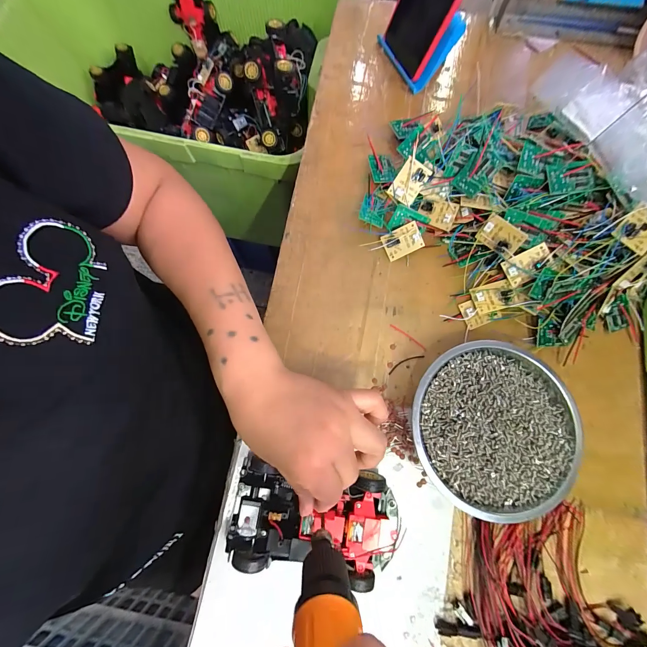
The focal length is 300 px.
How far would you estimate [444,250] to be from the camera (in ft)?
1.111

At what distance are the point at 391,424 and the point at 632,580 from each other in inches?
9.98

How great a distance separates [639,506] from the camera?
29.0 centimetres

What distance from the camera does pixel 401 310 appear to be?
1.083ft

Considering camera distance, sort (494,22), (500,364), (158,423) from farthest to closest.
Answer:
(494,22)
(500,364)
(158,423)

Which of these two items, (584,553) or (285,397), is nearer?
(285,397)

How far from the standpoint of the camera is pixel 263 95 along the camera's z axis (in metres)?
0.512

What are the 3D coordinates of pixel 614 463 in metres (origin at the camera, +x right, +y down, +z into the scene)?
(0.287, 0.138, 0.301)

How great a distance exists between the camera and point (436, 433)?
26.8 cm

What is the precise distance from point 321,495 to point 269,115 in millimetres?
581

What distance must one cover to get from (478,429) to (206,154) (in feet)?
1.665

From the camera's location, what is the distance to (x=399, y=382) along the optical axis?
0.314 meters

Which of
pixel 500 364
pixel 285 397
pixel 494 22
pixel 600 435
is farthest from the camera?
pixel 494 22

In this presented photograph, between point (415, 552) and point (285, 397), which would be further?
point (415, 552)

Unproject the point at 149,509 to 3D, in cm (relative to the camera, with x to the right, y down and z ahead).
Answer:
(-14.5, 15.4, 25.3)

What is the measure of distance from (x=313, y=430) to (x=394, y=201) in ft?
0.843

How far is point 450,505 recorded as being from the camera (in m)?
0.288

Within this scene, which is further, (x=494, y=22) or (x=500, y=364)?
(x=494, y=22)

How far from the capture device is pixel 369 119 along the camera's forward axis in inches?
14.99

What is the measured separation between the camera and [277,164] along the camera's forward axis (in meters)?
0.445

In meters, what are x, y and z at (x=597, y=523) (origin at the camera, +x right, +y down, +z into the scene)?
(0.259, 0.189, 0.288)

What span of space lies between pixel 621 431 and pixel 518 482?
150mm

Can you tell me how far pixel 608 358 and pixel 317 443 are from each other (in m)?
0.333
